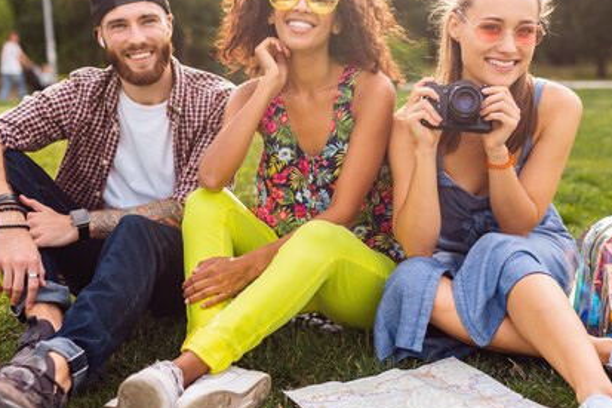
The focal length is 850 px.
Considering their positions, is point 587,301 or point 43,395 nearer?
point 43,395

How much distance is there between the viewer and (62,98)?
343 centimetres

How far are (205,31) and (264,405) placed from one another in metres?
28.1

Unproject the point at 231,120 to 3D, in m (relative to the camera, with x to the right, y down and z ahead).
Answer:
(-0.28, -0.31, 3.20)

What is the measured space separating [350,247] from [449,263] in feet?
1.31

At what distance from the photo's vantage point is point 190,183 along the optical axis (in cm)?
337

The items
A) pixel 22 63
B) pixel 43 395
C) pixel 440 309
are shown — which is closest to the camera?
pixel 43 395

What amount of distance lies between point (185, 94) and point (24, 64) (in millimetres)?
19409

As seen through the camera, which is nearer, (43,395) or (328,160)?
(43,395)

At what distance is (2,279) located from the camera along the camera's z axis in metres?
2.83

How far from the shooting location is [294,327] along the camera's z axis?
10.8 ft

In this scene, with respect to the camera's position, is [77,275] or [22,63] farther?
[22,63]

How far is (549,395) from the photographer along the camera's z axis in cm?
266

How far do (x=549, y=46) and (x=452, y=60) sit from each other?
36.3 metres

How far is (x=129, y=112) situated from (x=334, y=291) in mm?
1220

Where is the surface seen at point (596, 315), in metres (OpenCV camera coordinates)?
(1.03, 0.40, 3.02)

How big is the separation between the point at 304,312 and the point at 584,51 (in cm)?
3633

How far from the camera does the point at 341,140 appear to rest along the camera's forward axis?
10.6ft

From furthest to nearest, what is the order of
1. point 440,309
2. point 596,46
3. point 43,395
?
point 596,46, point 440,309, point 43,395

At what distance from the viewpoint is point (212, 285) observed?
9.07 ft

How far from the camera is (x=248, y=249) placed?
315cm

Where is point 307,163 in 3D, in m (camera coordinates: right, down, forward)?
(0.01, -0.16, 3.30)

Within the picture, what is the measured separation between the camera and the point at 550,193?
116 inches
